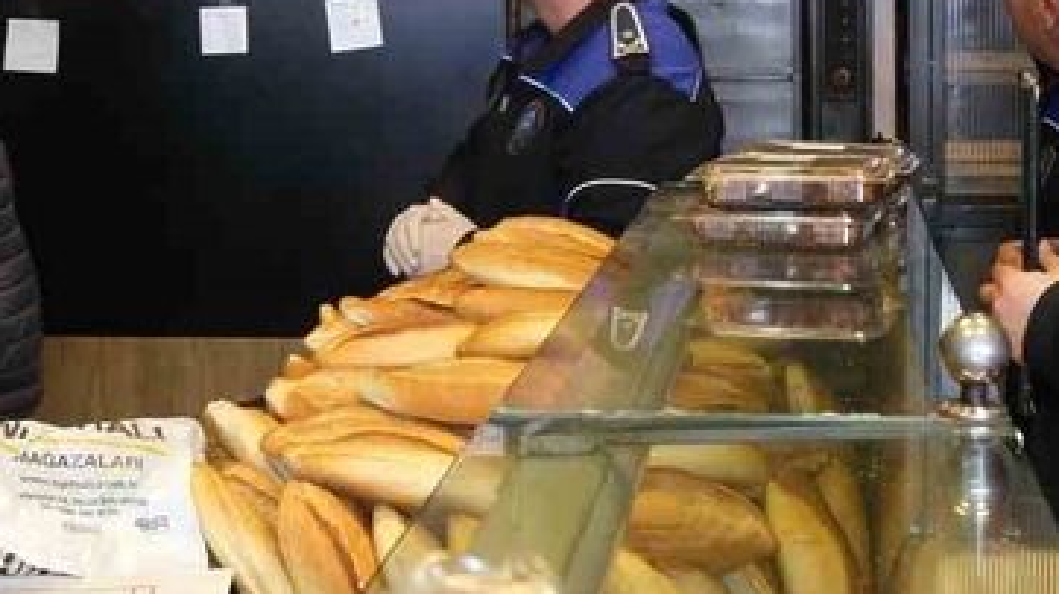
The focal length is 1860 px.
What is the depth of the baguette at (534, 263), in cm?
213.3
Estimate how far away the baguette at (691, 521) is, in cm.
122.9
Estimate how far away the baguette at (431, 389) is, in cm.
173.6
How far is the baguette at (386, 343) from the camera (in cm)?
188.6
